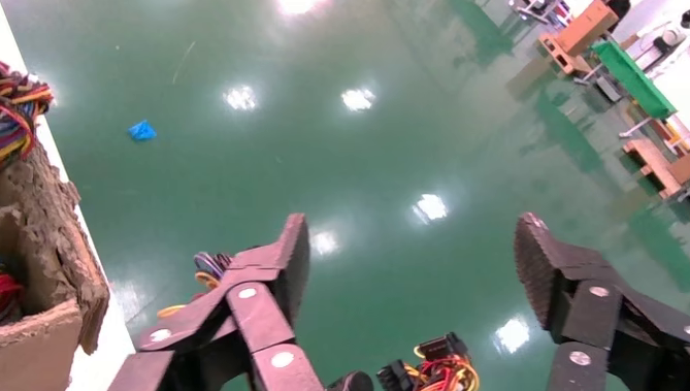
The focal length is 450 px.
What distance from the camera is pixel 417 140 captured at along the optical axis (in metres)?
2.552

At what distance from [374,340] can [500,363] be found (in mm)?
653

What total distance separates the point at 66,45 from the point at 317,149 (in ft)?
3.164

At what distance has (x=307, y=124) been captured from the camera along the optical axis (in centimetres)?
210.1

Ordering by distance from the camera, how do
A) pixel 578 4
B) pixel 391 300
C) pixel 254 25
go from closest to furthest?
1. pixel 391 300
2. pixel 254 25
3. pixel 578 4

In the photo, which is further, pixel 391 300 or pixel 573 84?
pixel 573 84

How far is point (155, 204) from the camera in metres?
1.431

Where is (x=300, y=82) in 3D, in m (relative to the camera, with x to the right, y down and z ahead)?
(-0.210, -0.552, 2.249)

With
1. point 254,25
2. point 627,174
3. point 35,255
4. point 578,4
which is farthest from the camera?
point 578,4

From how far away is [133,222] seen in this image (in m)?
1.359

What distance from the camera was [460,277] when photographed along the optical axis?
206.4cm

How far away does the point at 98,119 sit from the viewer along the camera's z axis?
150.4cm

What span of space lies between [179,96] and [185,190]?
442mm

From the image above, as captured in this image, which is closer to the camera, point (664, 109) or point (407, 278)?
point (407, 278)

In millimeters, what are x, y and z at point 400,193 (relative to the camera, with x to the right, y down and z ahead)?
(276, -9, 2190)

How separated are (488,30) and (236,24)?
3.074m

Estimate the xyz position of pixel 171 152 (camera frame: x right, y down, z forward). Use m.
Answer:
(-0.582, -0.145, 1.583)

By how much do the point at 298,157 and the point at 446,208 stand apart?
0.855 m

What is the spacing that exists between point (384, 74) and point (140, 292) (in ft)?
6.471

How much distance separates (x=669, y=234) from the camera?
418.3 cm

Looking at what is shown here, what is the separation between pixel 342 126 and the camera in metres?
2.237

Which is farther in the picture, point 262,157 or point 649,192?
point 649,192

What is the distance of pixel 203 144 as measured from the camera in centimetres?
168.6
